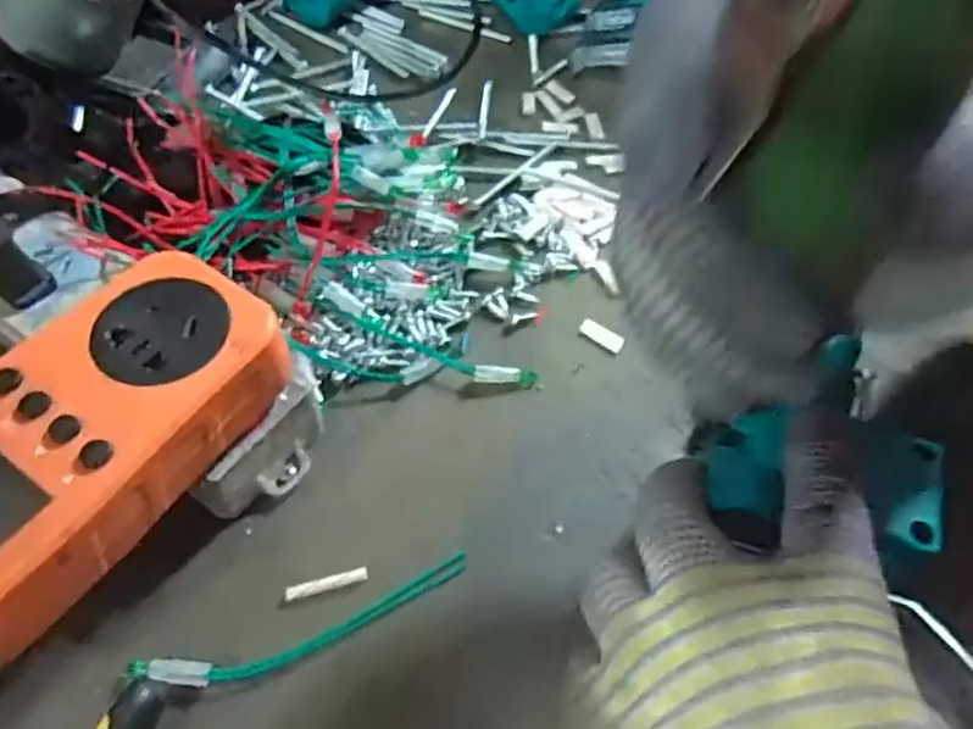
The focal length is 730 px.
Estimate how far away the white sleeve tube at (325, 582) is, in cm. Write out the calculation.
Endpoints: (283, 596), (367, 573)
Physical size ≈ 3.0 cm
Size in the image = √((367 − 283)² + (596 − 573)²) = 87 px
Depth = focal length × physical size / size in the image = 730 × 3.0 / 87 = 25.2 cm
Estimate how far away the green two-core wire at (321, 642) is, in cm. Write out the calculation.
Endpoints: (127, 679), (466, 565)
Physical size ≈ 11.7 cm
Size in the image = √((466 − 127)² + (679 − 565)²) = 358 px
Depth = focal length × physical size / size in the image = 730 × 11.7 / 358 = 23.9 cm
